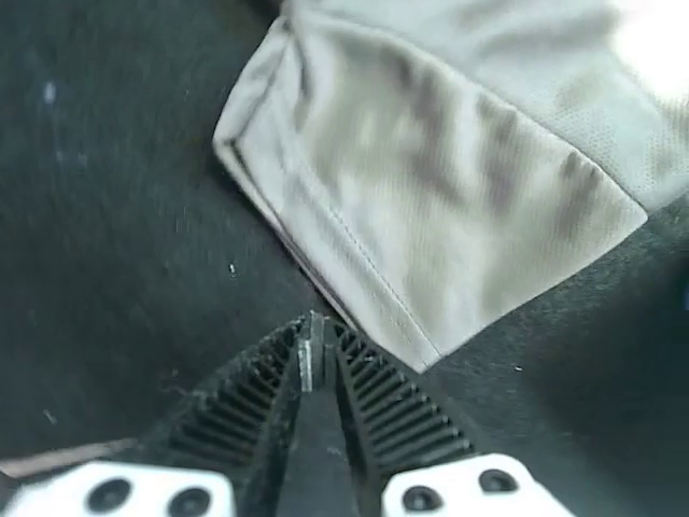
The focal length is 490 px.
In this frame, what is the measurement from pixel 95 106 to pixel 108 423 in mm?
127

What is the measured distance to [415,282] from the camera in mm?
191

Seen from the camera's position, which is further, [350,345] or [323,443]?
[323,443]

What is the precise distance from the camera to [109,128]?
17.0cm

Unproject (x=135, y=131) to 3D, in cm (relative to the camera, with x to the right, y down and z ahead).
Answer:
(-7.1, -4.1, 17.0)

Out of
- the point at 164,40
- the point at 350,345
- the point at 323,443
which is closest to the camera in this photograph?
the point at 350,345

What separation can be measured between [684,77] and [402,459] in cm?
17.3

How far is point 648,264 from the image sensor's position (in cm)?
19.5

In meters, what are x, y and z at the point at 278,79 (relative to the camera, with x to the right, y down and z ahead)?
(-0.021, -0.058, 0.166)

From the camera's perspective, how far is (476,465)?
0.079 m

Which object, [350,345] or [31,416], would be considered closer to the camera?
[350,345]

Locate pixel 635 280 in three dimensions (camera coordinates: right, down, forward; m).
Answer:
(0.119, 0.012, 0.197)

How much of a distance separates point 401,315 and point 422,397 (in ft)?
0.315

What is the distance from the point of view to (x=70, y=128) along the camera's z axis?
0.169 m

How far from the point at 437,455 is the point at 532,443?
0.158m

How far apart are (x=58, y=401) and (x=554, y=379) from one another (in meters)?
0.206

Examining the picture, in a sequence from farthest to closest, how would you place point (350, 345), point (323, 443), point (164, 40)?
point (323, 443)
point (164, 40)
point (350, 345)

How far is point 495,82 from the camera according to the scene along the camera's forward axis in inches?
6.68

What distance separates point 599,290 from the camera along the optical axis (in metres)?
0.198

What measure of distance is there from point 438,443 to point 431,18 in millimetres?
134

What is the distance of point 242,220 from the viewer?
7.17 inches

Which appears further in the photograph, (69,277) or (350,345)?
(69,277)

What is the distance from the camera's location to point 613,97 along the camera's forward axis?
0.174m
